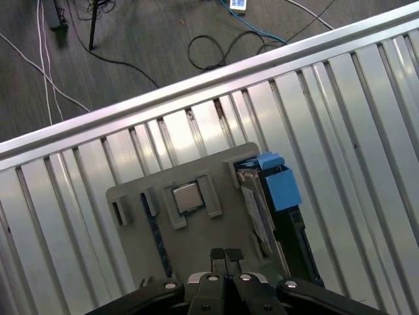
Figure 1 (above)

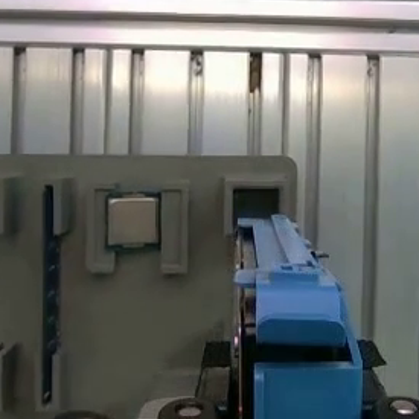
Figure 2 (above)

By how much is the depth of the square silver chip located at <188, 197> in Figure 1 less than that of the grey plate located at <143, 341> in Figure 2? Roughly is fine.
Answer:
3 inches.
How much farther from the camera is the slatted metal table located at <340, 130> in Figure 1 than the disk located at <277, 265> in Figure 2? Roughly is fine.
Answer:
8 inches.
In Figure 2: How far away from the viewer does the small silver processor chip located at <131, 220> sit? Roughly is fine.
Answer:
15 inches.
